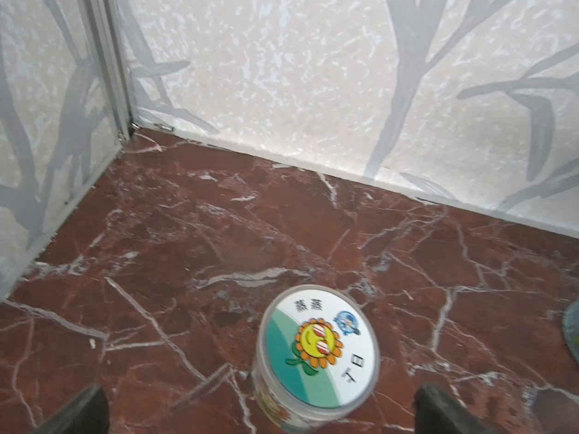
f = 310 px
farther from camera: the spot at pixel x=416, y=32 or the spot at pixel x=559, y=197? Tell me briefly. Probably the spot at pixel x=559, y=197.
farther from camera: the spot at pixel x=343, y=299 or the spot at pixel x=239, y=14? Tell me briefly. Probably the spot at pixel x=239, y=14.
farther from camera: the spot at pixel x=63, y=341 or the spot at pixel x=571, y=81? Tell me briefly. Probably the spot at pixel x=571, y=81.
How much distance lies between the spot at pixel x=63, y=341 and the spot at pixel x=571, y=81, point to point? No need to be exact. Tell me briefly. roughly 580 millimetres
